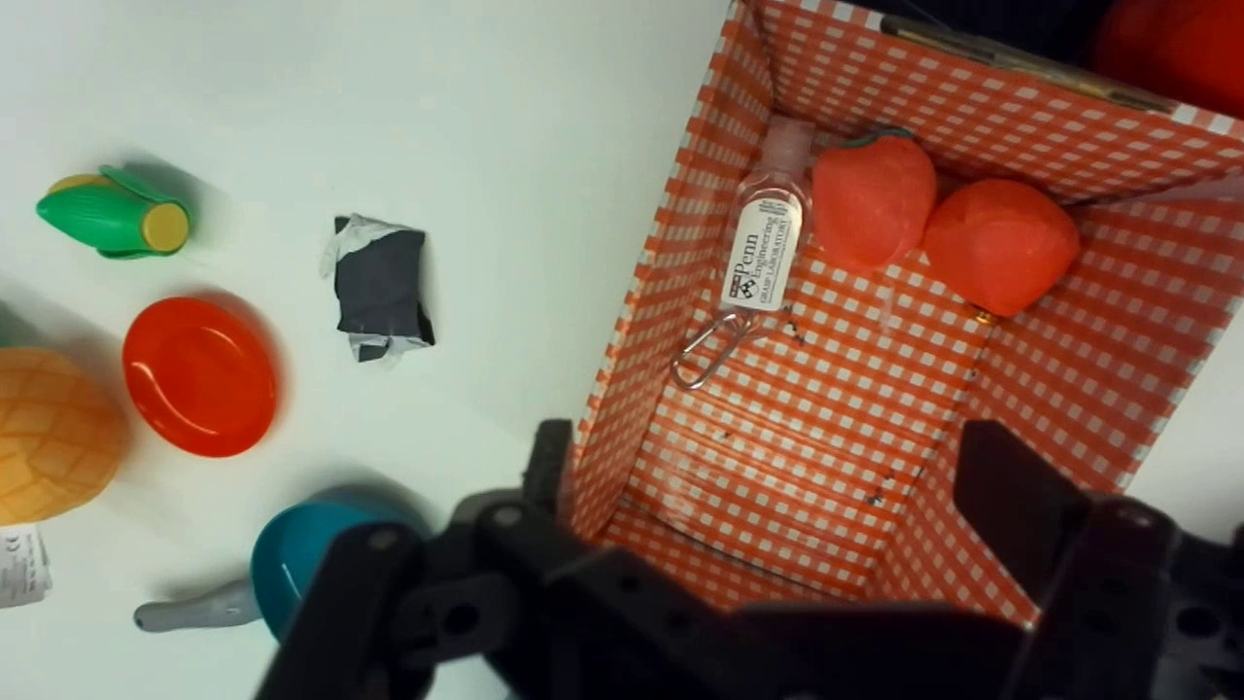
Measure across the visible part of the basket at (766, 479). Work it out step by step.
Actual size ≈ 17.7 cm
Edges: (646, 242), (1160, 430)
Apparent size = √((1160 - 646)² + (430 - 242)²) = 547 px
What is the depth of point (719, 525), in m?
0.368
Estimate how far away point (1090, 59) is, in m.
0.271
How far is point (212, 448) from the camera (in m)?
0.414
